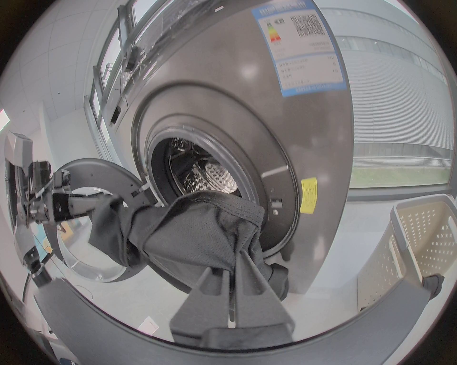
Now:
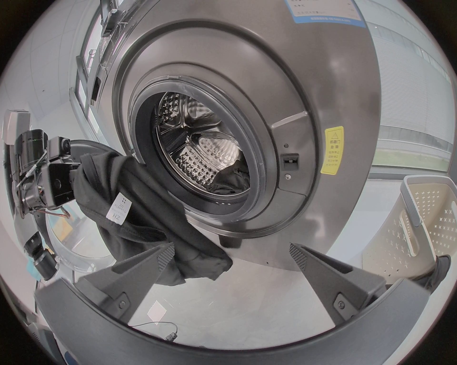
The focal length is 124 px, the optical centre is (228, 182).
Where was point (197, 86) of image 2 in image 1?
[204, 137]
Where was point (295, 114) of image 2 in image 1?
[278, 167]
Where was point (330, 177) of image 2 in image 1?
[308, 215]
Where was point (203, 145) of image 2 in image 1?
[209, 170]
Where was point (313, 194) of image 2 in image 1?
[296, 227]
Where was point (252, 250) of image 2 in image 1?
hidden
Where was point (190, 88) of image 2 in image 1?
[198, 138]
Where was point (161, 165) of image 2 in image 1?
[170, 188]
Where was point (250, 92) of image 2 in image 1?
[245, 148]
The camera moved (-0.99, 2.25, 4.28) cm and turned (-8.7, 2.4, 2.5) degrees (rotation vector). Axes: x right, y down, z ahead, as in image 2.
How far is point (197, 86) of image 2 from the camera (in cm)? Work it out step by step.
In image 1: (204, 137)
Lens distortion: too large to triangulate
Depth by eye: about 12.1 cm
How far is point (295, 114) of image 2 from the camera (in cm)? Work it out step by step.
In image 1: (278, 167)
Lens distortion: too large to triangulate
Depth by eye: about 10.2 cm
